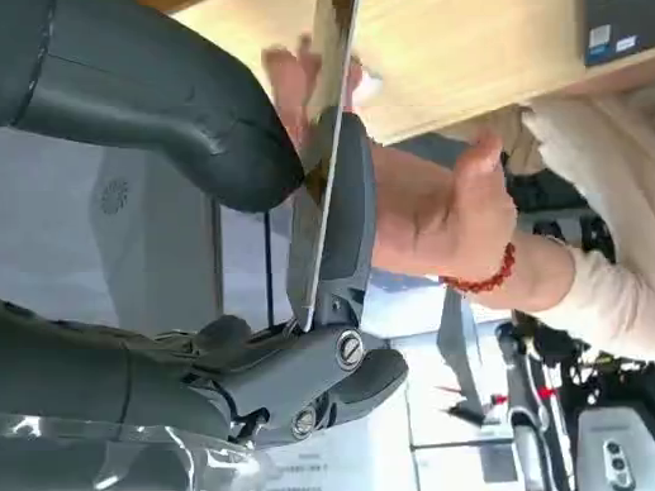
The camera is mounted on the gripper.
- So is the point at (142, 167) further from the camera than 2400 mm, would you say? (yes/no)
- no
- Distance of the point at (606, 413) from the lens in mm?
- 1650 mm
- Figure out whether the point at (463, 477) or the point at (387, 72) is nearer the camera.
- the point at (387, 72)
